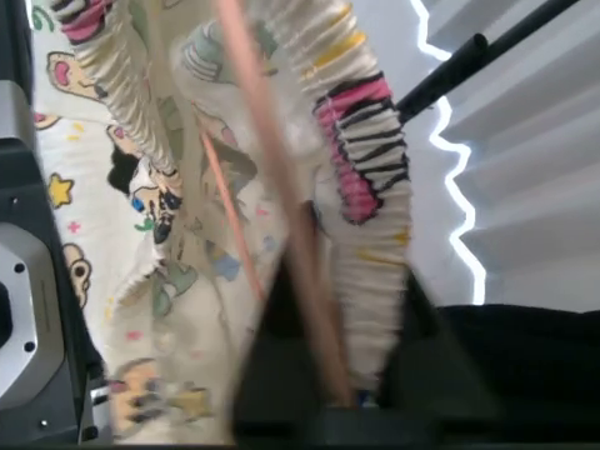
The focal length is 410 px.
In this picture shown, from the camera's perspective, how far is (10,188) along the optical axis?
1.103 ft

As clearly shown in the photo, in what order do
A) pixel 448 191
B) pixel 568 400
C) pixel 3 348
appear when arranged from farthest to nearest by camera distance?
pixel 448 191 > pixel 568 400 > pixel 3 348

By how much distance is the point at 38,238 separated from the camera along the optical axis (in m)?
0.34

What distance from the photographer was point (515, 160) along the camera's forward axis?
1.11 metres

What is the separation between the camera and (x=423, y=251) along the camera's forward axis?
4.148ft

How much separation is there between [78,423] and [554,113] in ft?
3.77

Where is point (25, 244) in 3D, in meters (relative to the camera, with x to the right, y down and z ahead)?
(-0.222, 0.016, 0.325)

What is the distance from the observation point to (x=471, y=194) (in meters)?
1.25

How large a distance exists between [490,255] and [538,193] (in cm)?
21.1

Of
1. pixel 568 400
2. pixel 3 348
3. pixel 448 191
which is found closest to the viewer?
pixel 3 348

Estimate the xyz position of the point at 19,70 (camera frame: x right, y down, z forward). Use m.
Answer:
(-0.234, -0.129, 0.334)

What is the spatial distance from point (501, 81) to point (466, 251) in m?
0.50

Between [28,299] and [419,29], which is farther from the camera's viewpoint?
[419,29]

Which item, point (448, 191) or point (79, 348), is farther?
point (448, 191)

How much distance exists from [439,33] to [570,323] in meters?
1.14

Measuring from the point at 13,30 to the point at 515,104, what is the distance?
116.9 cm

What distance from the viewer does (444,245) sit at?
4.178 feet

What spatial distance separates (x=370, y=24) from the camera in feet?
4.57

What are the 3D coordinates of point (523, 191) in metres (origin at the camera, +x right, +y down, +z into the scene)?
(0.608, -0.091, 1.094)

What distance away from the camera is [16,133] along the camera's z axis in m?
0.32

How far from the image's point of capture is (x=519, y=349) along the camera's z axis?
0.59 meters

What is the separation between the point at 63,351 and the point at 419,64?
4.640 feet
